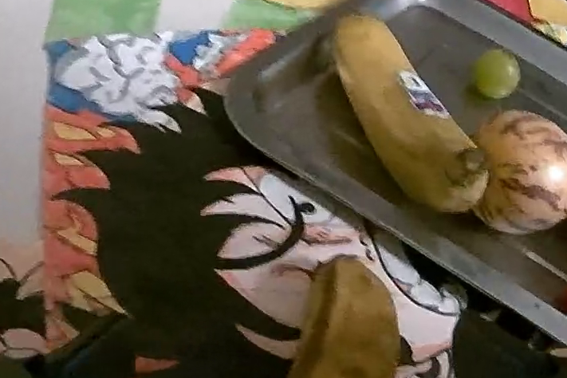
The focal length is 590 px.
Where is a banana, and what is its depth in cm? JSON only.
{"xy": [428, 153], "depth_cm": 21.5}
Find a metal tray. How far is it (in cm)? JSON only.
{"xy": [286, 103], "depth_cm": 26.9}
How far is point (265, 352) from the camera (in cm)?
18.2
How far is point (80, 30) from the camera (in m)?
0.28
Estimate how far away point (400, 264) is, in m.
0.22
